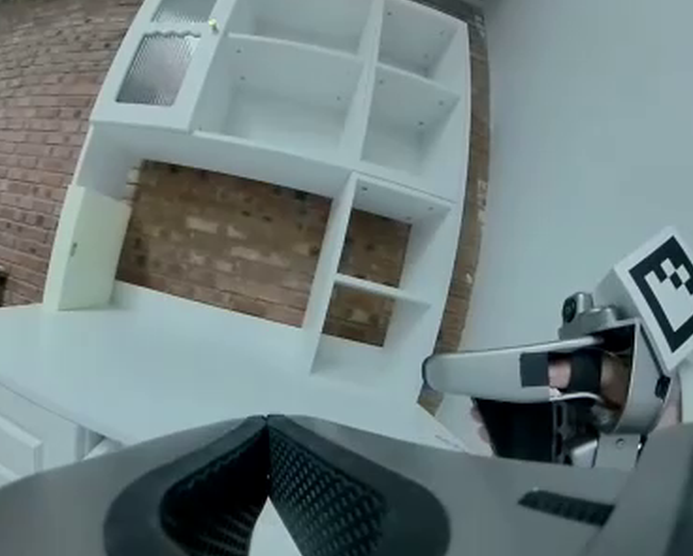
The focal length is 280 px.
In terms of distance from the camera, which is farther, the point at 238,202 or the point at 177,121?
the point at 238,202

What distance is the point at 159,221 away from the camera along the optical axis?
31.61 inches

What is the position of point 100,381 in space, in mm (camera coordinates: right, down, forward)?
(-345, 156, 294)

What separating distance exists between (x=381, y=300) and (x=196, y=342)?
62.5 centimetres

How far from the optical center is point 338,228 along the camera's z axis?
0.685 metres

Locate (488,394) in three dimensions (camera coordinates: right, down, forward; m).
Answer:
(0.078, 0.060, 0.147)

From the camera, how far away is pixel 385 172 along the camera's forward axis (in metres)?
0.686

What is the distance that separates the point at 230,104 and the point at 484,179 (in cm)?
99.2

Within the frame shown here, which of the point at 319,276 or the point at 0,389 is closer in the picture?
the point at 0,389

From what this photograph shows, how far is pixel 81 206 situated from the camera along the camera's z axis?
0.467m

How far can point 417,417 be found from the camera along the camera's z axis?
59.2 cm

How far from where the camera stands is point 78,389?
0.251m

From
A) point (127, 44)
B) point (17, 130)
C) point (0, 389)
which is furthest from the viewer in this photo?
point (17, 130)

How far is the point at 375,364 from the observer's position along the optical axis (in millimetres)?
877

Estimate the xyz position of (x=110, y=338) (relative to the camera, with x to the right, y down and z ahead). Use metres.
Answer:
(-0.478, 0.129, 0.445)

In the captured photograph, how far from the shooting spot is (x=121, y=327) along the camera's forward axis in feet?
1.751

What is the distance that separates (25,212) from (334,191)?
1.203 meters

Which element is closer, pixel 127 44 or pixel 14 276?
pixel 127 44

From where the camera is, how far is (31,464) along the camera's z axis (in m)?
0.182

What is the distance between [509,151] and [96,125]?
53.60 inches

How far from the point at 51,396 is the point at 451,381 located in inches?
16.61

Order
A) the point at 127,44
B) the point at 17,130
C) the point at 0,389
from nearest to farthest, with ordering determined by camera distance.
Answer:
the point at 0,389, the point at 127,44, the point at 17,130

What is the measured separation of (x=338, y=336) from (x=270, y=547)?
2.324 ft
